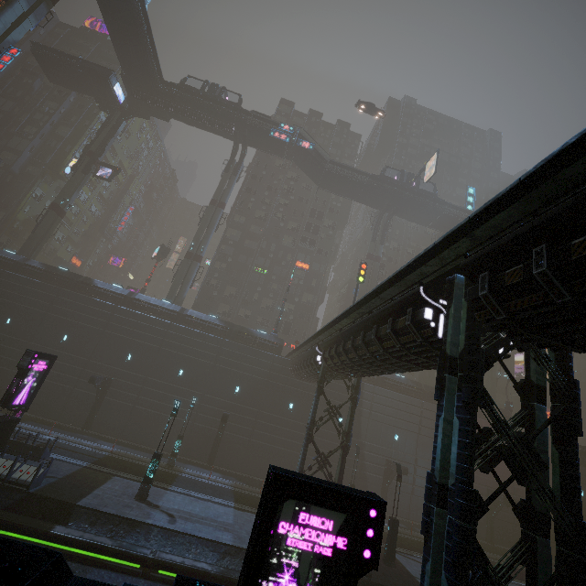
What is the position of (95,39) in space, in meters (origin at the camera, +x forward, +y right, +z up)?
(56.97, -38.36, 49.22)

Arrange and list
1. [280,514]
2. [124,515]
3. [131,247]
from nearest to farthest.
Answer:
1. [280,514]
2. [124,515]
3. [131,247]

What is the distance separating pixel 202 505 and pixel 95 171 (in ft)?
143

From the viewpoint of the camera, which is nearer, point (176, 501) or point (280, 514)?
point (280, 514)

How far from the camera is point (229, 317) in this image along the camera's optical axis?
44.8 meters

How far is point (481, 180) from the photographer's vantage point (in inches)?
2478

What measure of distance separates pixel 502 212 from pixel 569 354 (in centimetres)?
442

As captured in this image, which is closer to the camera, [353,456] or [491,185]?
[353,456]

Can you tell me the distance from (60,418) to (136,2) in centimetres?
4352

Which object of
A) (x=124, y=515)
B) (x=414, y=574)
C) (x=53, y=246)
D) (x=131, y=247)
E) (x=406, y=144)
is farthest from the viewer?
(x=131, y=247)

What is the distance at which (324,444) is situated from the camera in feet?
101

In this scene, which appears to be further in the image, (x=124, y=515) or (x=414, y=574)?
(x=414, y=574)

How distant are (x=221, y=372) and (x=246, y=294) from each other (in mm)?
15888

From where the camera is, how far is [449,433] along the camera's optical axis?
23.4ft

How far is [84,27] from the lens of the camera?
2333 inches

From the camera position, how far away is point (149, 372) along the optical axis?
100 ft

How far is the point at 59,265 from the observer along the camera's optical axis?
179 feet

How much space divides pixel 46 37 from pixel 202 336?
68.1 meters

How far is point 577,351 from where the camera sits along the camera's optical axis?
6547 millimetres

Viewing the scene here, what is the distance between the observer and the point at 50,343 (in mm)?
29562

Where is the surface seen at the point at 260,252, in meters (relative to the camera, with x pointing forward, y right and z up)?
(47.31, -5.25, 6.58)

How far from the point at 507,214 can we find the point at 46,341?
38139 mm

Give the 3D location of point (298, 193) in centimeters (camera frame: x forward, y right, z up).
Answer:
(5391, 93, 1828)
